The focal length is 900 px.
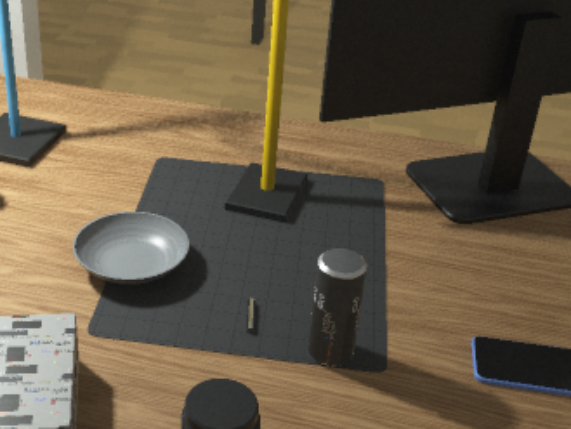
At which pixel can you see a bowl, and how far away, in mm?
(131, 247), 1197 mm

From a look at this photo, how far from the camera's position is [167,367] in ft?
3.35

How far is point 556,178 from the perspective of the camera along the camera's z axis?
4.669 ft

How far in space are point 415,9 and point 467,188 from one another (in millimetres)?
317

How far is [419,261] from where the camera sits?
123.1 centimetres

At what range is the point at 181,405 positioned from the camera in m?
0.97

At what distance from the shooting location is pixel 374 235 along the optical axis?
1272mm

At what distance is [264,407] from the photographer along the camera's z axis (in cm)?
98.3

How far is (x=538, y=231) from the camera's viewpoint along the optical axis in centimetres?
131.2

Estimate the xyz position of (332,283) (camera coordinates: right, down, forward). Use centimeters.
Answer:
(4.9, 7.5, 97.6)

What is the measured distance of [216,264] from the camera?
118.7 centimetres

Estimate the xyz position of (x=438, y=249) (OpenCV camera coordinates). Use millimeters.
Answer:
(207, 47, 1258)
